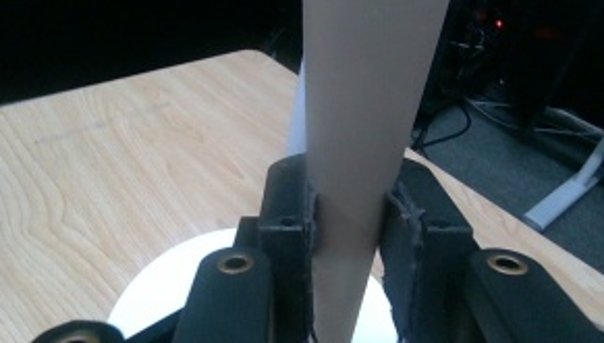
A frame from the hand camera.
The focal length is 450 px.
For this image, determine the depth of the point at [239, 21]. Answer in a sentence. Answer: It's 169 centimetres away.
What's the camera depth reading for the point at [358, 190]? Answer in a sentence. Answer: The point at [358, 190] sits about 8 centimetres away.
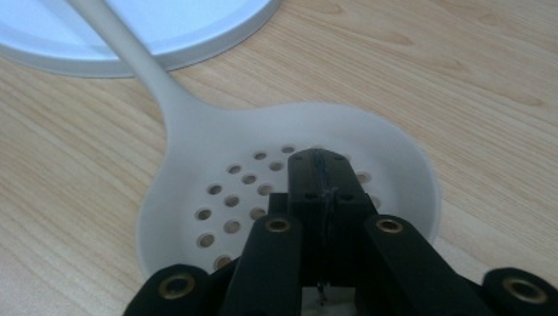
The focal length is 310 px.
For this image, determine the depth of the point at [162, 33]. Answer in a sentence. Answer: It's 17 centimetres away.
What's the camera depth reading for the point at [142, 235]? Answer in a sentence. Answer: The point at [142, 235] sits about 11 centimetres away.
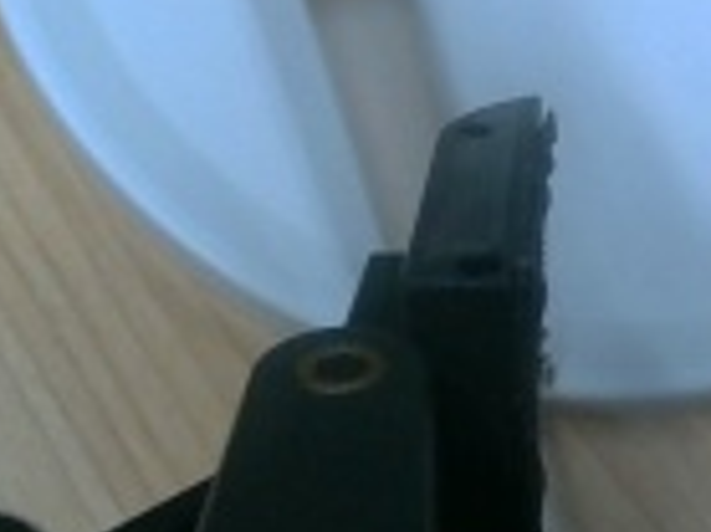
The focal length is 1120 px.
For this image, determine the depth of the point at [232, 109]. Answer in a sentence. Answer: It's 18 centimetres away.
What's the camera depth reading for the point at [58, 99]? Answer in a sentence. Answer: The point at [58, 99] sits about 17 centimetres away.
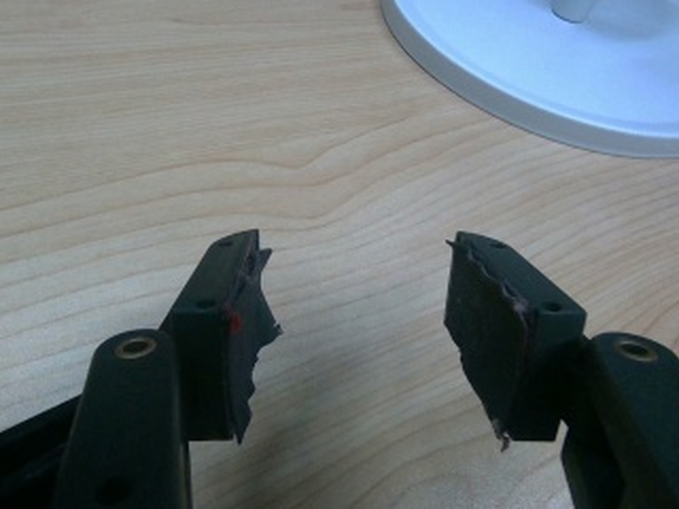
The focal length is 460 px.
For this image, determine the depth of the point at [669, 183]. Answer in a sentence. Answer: It's 21 centimetres away.
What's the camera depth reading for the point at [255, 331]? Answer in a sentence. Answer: The point at [255, 331] sits about 9 centimetres away.
